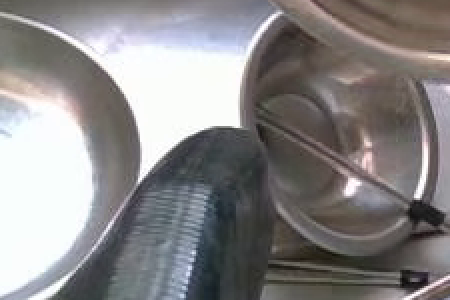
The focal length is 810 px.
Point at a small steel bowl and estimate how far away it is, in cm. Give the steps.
Pixel: (365, 111)
Edge pixels: (240, 101), (431, 195)
Span in pixels = sqrt((431 - 240)**2 + (195 - 101)**2) = 213 px
Real span ~ 11.2 cm
Distance from the camera = focal length * real span / span in pixels = 810 * 11.2 / 213 = 42.6 cm
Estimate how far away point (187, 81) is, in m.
0.449
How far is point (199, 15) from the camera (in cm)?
48.2
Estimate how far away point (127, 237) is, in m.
0.068
